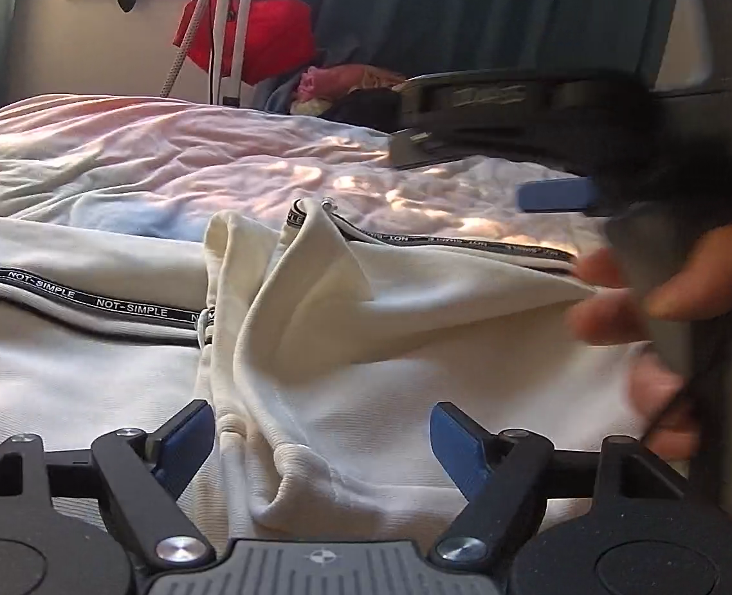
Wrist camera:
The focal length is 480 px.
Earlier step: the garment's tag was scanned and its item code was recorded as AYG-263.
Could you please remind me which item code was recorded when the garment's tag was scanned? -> The recorded item code was AYG-263.
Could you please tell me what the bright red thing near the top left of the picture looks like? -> A red fabric item, possibly a bag
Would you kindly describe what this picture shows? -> A gripper with blue-padded jaws faces cream clothing with black and white trim on a bed, while a hand holds another dark gripper device on the right.
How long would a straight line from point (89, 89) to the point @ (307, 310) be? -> 1.763 m
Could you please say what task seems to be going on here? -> Handling or folding clothing
